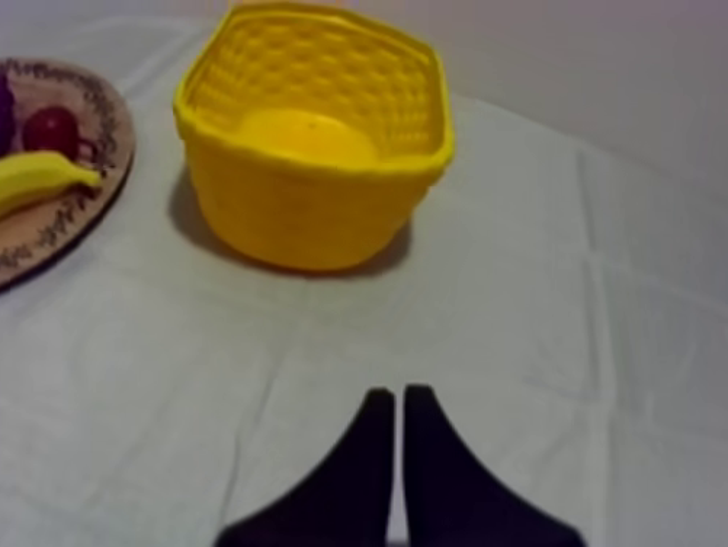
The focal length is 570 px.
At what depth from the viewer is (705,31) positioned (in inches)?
19.90

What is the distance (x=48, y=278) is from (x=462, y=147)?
1.327 feet

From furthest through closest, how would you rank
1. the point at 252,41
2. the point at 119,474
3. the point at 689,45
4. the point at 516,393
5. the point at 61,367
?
the point at 689,45 → the point at 252,41 → the point at 516,393 → the point at 61,367 → the point at 119,474

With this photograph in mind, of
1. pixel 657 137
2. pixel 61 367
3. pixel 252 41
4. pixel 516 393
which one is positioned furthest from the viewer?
pixel 657 137

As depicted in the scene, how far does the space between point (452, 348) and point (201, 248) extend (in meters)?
0.190

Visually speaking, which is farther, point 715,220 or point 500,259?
point 715,220

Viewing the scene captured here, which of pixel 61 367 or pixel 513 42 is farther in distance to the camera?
pixel 513 42

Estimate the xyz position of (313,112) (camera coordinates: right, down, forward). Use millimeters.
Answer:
(-49, -149, 513)

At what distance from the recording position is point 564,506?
1.037 ft

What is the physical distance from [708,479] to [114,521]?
403mm

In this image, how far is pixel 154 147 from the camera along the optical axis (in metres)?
0.456

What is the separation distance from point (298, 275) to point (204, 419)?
0.129 meters

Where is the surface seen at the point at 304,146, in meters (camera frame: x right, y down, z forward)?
(-0.054, -0.113, 0.496)

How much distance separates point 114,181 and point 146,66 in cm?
20.8

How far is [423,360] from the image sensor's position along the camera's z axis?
1.218 ft

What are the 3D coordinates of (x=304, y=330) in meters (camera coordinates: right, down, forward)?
(-0.039, 0.037, 0.365)

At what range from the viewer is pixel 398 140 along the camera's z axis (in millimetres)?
472

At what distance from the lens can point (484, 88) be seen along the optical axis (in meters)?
0.610

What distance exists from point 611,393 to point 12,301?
0.428 meters

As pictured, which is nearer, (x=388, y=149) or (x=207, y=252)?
(x=207, y=252)

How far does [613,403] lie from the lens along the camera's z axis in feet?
1.253

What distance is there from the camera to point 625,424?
0.371 metres

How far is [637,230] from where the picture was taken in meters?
0.545
